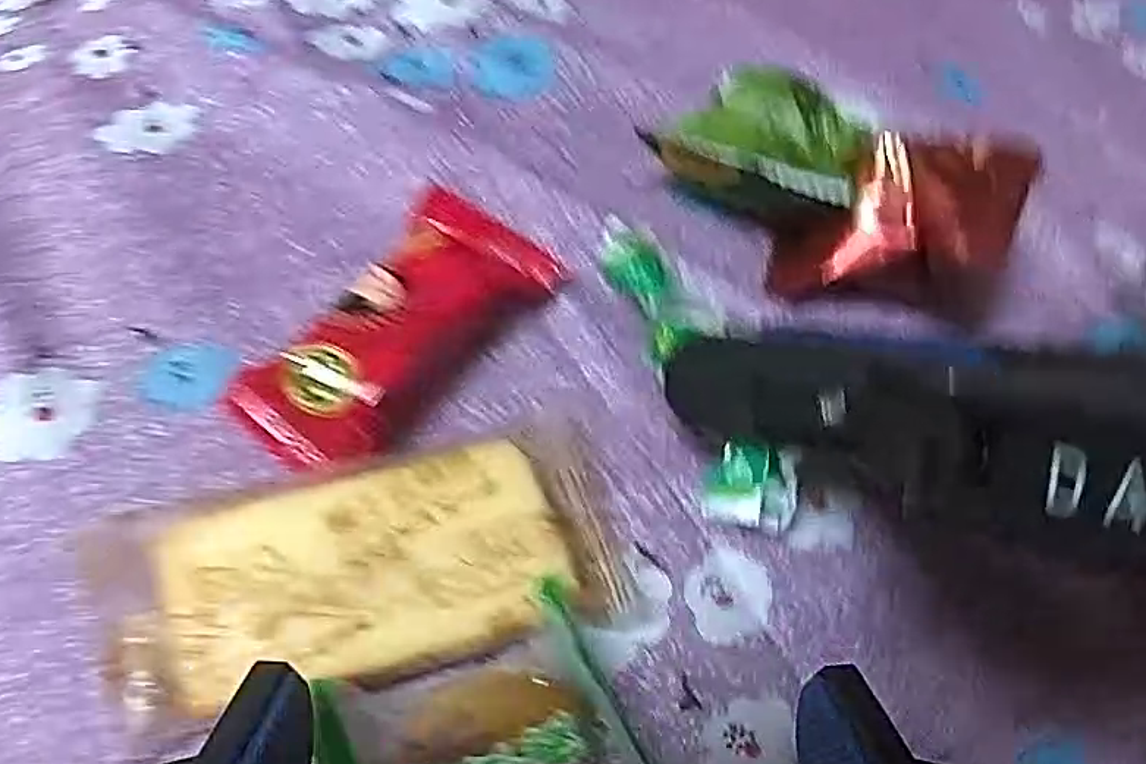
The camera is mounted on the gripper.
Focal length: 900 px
Question: If the green packet at (775, 153) were pulled directly toward the yellow snack bar, would it move to the right or left in the image?
Answer: left

Question: Does the yellow snack bar fall inside the left half of the frame?
Answer: yes

Question: Which side of the photo, top or bottom, should a crop start from so that the green packet at (775, 153) disappears before the yellow snack bar?
Answer: top

